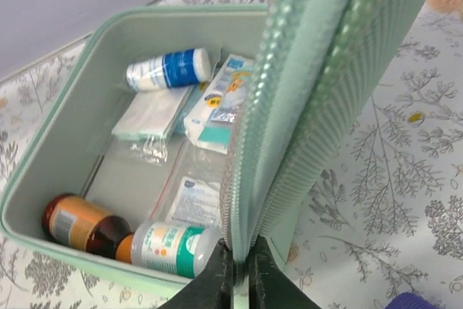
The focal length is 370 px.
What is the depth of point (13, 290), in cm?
35.8
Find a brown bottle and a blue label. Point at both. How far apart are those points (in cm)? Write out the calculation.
Brown bottle: at (80, 224), depth ~ 31.0 cm
Blue label: at (177, 63), depth ~ 35.5 cm
Gap across the image ~ 16.8 cm
Depth gap = 35.5 - 31.0 = 4.5 cm
Distance = sqrt(gap across the image**2 + depth gap**2) = sqrt(16.8**2 + 4.5**2) = 17.4 cm
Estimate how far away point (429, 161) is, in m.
0.317
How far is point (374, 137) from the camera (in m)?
0.340
